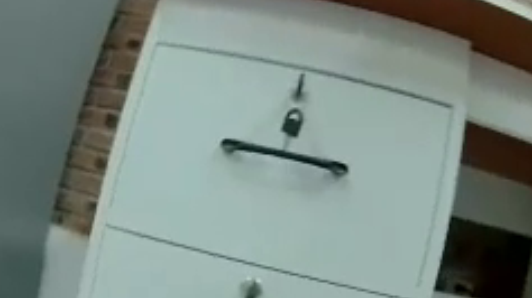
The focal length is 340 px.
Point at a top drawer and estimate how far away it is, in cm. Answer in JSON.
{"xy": [358, 227], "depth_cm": 28.4}
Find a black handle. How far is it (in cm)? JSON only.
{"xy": [337, 169], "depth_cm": 27.7}
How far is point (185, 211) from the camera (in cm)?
30.1
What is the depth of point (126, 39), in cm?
87.2
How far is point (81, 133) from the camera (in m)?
0.867
